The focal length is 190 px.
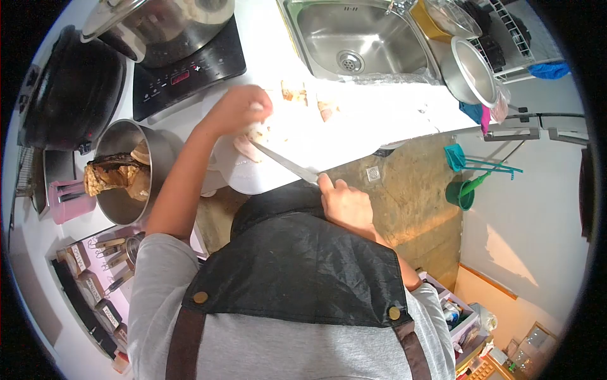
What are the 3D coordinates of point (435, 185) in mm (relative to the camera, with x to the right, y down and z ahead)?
(1147, -55, 1322)

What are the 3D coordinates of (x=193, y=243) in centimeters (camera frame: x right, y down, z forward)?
(-71.1, 35.0, 115.6)

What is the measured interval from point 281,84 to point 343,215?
29.0 cm

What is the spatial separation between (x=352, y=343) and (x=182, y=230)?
0.274 metres

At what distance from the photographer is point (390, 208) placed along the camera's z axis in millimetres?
1323

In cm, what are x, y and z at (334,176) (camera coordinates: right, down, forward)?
(23.6, -9.7, 123.7)

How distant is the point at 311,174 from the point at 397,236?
52.38 inches

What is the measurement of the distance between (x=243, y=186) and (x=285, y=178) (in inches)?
3.40

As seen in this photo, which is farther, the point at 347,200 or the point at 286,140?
the point at 286,140

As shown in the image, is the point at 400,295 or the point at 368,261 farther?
the point at 368,261

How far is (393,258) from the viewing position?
22.4 cm

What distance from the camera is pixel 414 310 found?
169 mm

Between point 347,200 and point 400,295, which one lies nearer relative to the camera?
point 400,295

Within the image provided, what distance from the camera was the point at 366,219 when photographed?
0.299 m

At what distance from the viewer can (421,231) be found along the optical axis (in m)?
1.365

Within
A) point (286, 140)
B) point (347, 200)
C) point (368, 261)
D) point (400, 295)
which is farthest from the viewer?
point (286, 140)

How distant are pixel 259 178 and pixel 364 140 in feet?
0.782

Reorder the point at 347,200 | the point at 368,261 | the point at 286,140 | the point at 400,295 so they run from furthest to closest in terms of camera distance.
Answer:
the point at 286,140 > the point at 347,200 > the point at 368,261 > the point at 400,295

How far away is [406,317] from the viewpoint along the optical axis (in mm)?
152

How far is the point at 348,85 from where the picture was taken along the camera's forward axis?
0.377 meters

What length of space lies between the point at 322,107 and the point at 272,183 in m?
0.187

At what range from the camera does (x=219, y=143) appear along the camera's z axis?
1.200ft

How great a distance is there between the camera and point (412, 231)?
1360mm
